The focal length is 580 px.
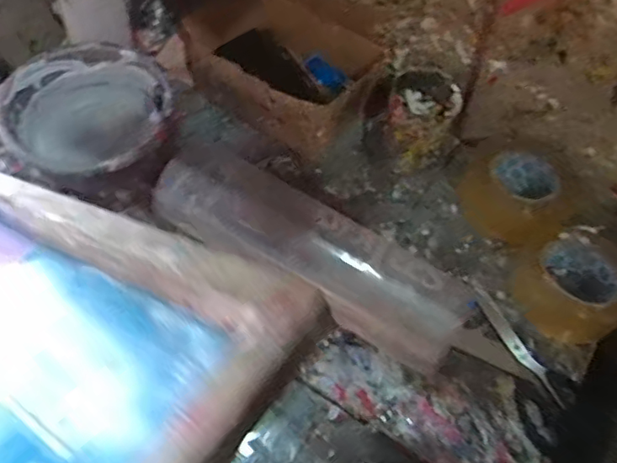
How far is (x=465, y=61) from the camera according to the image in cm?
72.1

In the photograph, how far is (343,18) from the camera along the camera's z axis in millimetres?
756

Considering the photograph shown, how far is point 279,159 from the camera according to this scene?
0.741 meters

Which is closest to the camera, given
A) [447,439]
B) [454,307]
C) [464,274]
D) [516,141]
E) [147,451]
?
[147,451]

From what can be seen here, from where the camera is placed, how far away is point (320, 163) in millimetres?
725

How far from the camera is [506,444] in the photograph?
0.561 meters

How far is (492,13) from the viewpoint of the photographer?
657 millimetres

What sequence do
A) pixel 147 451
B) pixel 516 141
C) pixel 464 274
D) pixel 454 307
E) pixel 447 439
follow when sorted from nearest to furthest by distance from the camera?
pixel 147 451 < pixel 447 439 < pixel 454 307 < pixel 464 274 < pixel 516 141

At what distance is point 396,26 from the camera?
73.5 cm

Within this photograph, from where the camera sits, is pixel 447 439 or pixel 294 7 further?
pixel 294 7

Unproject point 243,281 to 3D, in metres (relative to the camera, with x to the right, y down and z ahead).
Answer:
(-0.038, 0.029, 0.340)

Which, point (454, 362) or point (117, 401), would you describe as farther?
point (454, 362)

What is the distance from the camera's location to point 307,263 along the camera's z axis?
587 millimetres

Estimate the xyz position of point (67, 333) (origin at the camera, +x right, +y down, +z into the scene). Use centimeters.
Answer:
(-17.0, 7.2, 40.4)

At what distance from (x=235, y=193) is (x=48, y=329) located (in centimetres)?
25.1

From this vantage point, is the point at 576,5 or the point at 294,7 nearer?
the point at 576,5

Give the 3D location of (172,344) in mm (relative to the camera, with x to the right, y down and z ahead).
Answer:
(-87, 73, 370)

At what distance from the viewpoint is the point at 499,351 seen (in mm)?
614

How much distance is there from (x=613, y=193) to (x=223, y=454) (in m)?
0.547

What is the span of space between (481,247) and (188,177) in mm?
343

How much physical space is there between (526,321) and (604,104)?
10.08 inches

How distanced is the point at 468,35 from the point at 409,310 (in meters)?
0.342

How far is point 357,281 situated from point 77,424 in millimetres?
309
